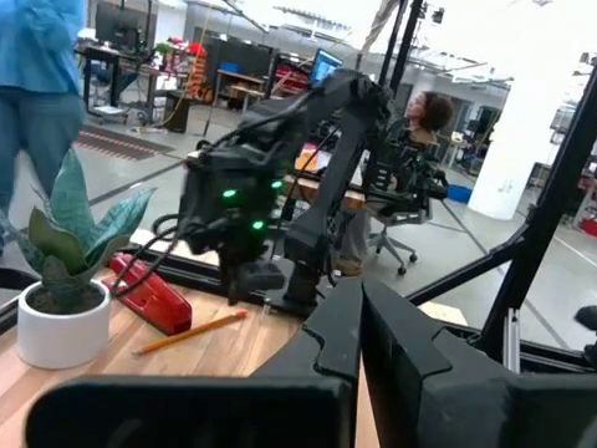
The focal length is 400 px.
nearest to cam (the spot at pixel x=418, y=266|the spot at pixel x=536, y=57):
The spot at pixel x=418, y=266
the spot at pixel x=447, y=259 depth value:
3.54m
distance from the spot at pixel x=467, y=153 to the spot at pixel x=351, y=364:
5.47m
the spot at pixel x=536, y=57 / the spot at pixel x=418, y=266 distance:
2.87m
